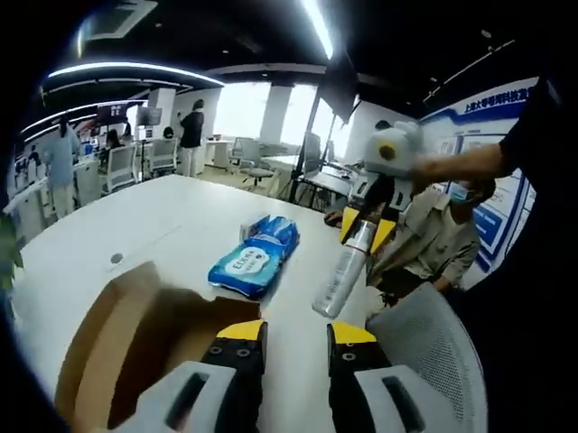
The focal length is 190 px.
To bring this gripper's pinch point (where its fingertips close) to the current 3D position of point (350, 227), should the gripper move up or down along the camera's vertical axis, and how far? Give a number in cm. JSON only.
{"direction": "up", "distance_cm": 5.9}

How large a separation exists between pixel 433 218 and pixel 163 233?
1084mm

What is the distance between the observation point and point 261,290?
1.118 ft

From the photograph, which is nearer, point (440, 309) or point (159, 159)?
point (440, 309)

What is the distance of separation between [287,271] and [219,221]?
30.1cm

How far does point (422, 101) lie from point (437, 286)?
3.988 meters

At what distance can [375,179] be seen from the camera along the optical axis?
0.818ft

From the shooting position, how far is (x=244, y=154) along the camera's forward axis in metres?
3.546

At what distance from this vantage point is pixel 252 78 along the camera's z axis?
10.919ft

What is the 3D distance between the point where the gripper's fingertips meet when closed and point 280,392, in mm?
190

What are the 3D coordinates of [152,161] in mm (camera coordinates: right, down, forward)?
(-2149, -1082, 2048)

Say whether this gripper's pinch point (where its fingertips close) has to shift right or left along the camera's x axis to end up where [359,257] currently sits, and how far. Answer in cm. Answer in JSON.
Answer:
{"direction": "right", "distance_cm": 7.0}

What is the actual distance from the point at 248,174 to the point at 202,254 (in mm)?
2527

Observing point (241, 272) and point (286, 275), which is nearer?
point (241, 272)

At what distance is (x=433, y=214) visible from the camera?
736 mm

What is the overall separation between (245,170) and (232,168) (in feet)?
4.155

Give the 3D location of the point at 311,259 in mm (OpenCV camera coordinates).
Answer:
(37, 66, 511)

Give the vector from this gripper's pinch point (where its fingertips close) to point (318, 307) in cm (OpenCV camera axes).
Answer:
(2.4, 2.3, 6.0)

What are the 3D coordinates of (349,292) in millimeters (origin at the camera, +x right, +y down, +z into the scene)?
(54, 60, 188)

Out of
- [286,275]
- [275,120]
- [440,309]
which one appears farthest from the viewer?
[275,120]

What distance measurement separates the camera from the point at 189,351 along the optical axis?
215 millimetres

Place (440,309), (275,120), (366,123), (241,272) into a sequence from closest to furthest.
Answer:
(440,309) → (241,272) → (366,123) → (275,120)

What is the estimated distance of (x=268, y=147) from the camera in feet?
12.564

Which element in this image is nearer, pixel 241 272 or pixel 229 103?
pixel 241 272

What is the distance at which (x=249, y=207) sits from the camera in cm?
73.0

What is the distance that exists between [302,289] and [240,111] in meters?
4.750

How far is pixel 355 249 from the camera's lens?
0.663 ft
